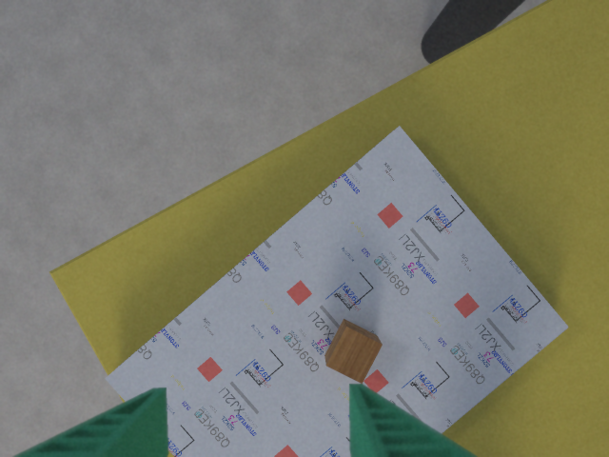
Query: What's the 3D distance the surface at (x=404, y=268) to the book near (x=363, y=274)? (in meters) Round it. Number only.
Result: 0.03
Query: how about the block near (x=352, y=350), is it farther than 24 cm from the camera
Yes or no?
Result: Yes
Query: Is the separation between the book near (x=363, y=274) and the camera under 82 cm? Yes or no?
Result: Yes
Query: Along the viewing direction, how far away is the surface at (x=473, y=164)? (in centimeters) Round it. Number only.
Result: 37
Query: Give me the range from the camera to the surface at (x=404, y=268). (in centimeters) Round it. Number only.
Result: 35
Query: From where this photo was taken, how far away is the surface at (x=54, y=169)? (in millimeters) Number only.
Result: 1163
